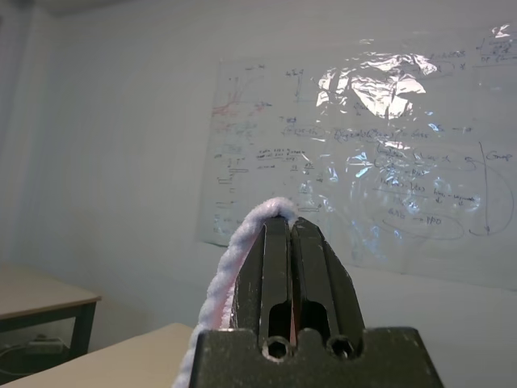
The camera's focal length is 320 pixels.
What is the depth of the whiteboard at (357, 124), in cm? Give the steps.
Real span ≈ 81.2 cm
Edges: (357, 44), (357, 265)
Apparent span = 265 − 44 = 221 px
Distance from the camera = focal length × real span / apparent span = 320 × 81.2 / 221 = 117.6 cm
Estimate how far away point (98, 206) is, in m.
1.691
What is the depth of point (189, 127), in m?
1.483
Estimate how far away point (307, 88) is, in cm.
125.1
